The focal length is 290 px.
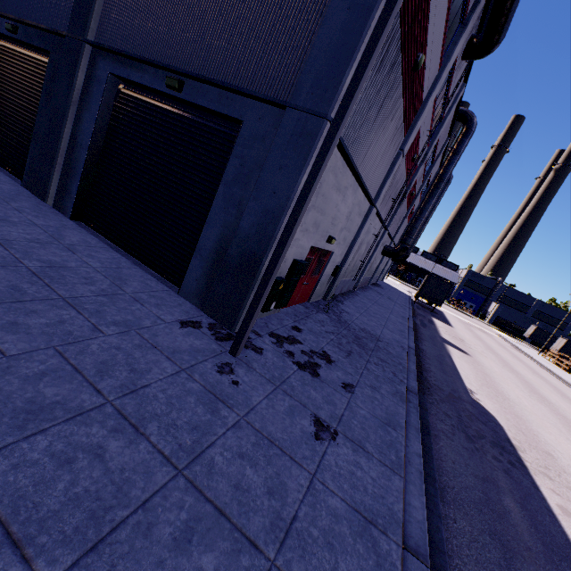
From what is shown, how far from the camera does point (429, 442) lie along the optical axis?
633 centimetres

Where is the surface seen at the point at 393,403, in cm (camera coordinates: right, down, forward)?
(260, 284, 685)

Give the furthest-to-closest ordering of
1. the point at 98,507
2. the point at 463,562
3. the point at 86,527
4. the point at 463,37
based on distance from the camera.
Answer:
the point at 463,37 > the point at 463,562 > the point at 98,507 > the point at 86,527

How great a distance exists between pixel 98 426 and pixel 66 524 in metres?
0.99

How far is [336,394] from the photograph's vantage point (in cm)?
606

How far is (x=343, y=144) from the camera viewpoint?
6.54 meters

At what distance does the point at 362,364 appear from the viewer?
8312 millimetres

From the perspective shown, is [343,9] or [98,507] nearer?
[98,507]

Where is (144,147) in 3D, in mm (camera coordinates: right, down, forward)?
(-4011, -3934, 8148)

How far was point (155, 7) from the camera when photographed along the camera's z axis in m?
7.34

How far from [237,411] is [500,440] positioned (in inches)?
330

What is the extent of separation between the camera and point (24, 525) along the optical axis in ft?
7.18

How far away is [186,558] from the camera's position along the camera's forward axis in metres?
2.44

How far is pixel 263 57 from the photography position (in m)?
6.20

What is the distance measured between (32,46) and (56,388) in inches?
515

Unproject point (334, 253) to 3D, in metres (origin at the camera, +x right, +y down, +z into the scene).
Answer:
(1.99, -1.30, 11.71)

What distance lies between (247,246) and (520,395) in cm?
1658

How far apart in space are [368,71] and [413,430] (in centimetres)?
677

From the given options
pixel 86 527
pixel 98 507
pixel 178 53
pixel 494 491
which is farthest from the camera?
pixel 178 53

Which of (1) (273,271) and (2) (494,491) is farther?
(2) (494,491)

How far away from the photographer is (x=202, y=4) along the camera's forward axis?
266 inches

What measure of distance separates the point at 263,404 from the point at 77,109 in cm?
1031
